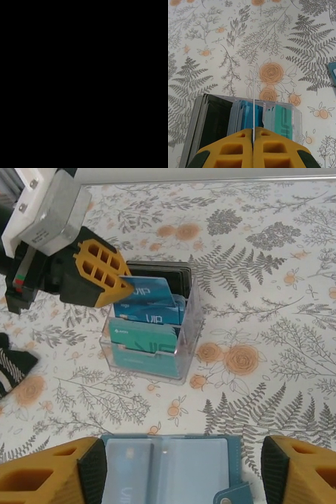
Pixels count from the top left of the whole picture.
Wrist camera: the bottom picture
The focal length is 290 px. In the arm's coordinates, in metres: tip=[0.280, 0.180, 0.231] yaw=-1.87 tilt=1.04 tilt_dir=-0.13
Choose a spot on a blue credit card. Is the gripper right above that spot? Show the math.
Blue credit card: pixel (152, 292)
Spot straight below the gripper: (244, 496)
Gap right in the image ≈ -0.067 m
Gap up in the image ≈ 0.188 m
Image right, in the arm's axes = (cos(yaw), sin(yaw)) = (cos(-1.87), sin(-1.87)) = (-0.295, -0.956)
Image up, in the arm's axes = (-sin(yaw), cos(yaw)) = (0.956, -0.295)
Move = gap right × image right + gap up × image up = -0.067 × (-0.295, -0.956) + 0.188 × (0.956, -0.295) = (0.199, 0.009) m
Target = tip + move = (0.280, 0.180) + (0.199, 0.009) = (0.479, 0.189) m
Distance to move = √(0.199² + 0.009²) = 0.199 m
Lined up (within 0.02 m)? 0.199 ≥ 0.02, so no
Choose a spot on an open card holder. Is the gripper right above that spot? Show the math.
Open card holder: pixel (167, 488)
Spot straight below the gripper: (244, 496)
Gap right in the image ≈ -0.077 m
Gap up in the image ≈ 0.011 m
Image right, in the arm's axes = (cos(yaw), sin(yaw)) = (cos(-1.87), sin(-1.87)) = (-0.295, -0.956)
Image up, in the arm's axes = (-sin(yaw), cos(yaw)) = (0.956, -0.295)
Move = gap right × image right + gap up × image up = -0.077 × (-0.295, -0.956) + 0.011 × (0.956, -0.295) = (0.033, 0.070) m
Target = tip + move = (0.280, 0.180) + (0.033, 0.070) = (0.313, 0.250) m
Distance to move = √(0.033² + 0.070²) = 0.077 m
Lined up (within 0.02 m)? 0.077 ≥ 0.02, so no
